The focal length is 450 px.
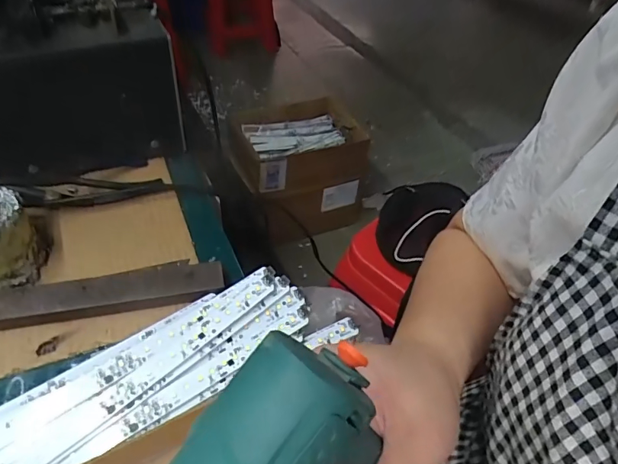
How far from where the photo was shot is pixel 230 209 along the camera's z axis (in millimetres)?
1197

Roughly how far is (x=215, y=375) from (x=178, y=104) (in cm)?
28.1

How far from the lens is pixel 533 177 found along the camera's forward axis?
282mm

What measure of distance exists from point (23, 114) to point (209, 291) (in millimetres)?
239

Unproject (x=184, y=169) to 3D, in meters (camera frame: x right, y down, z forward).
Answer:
(-0.140, -0.070, 0.510)

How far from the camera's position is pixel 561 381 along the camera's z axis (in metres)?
0.219

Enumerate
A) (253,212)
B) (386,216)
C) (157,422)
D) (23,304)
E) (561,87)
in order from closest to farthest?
1. (561,87)
2. (157,422)
3. (23,304)
4. (386,216)
5. (253,212)

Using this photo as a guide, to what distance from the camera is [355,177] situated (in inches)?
51.18

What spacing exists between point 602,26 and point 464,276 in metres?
0.181

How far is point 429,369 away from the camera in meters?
0.222

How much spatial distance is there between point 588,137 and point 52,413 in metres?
0.370

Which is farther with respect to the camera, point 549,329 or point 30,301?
point 30,301

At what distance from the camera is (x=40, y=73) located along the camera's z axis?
39.8 cm

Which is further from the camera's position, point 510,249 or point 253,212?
point 253,212

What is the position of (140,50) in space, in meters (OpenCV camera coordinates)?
(-0.153, -0.165, 0.412)

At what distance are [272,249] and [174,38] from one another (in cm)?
69.5

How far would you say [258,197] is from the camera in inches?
47.16

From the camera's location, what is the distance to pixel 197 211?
458 mm

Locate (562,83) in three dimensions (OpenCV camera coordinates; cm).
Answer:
(14.4, -8.4, 25.8)

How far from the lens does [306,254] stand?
1.464 metres

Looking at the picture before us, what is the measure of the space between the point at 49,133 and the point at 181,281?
0.205 meters

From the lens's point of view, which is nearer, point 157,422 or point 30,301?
point 157,422

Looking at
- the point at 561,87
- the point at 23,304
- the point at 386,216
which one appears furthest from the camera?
the point at 386,216
